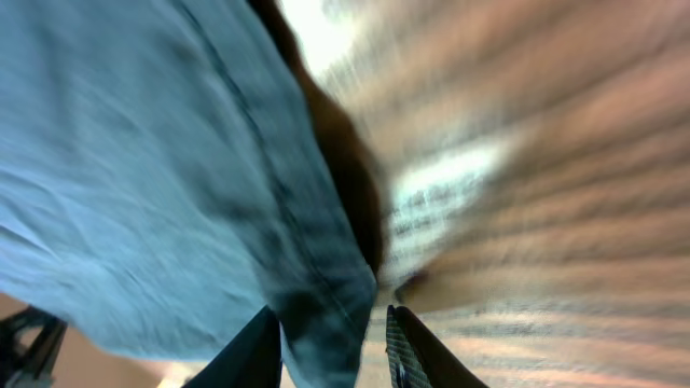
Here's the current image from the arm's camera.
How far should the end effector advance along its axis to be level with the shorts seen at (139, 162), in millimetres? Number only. 19
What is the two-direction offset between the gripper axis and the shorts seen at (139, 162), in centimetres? left 5.6; up 3.9
